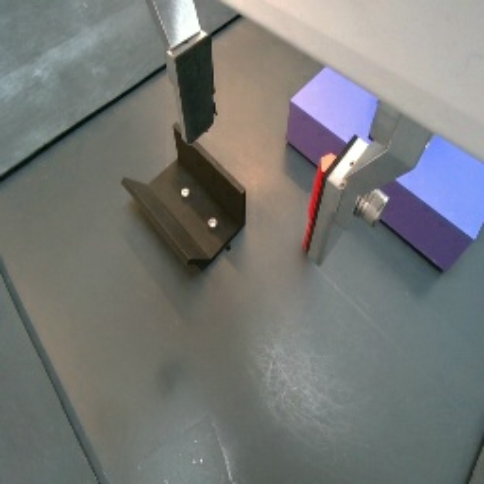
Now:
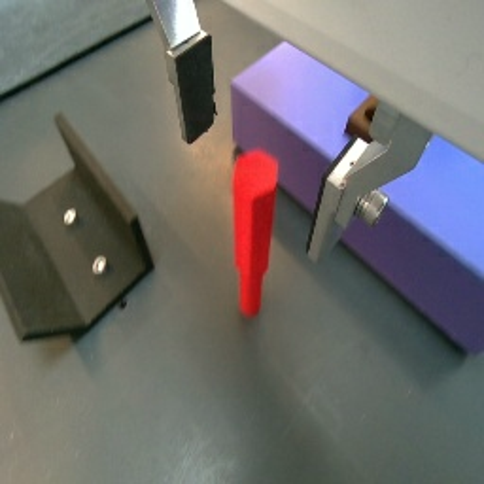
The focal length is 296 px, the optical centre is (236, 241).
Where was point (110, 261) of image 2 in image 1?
[217, 221]
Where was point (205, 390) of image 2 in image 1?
[288, 294]
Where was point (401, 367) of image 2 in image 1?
[403, 280]
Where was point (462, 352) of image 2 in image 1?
[440, 270]
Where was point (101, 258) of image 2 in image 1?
[212, 218]
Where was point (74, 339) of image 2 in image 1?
[201, 268]
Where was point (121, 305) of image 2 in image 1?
[227, 248]
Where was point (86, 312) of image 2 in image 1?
[208, 252]
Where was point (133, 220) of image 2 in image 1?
[244, 191]
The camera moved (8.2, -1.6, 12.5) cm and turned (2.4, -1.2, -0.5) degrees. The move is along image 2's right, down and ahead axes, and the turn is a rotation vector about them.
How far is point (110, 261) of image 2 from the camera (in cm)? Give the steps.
In image 1: (217, 221)
Lens distortion: small
With the camera's turn undone = (217, 221) rotated by (-2.4, 1.2, 0.5) degrees = (223, 233)
Shift in x = 223 - 110 = 113 px
Pixels from centre = 223 - 236 = -13 px
Depth = (focal length × move right - pixels from centre × move ahead) / shift = (296 × 8.2 - (-13) × 12.5) / 113 = (2427.2 - (-162.5)) / 113 = 2589.7 / 113 = 22.9 cm
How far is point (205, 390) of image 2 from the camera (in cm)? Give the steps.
In image 1: (288, 294)
Lens distortion: small, but non-square pixels can throw off triangulation
Depth ≈ 19.0 cm
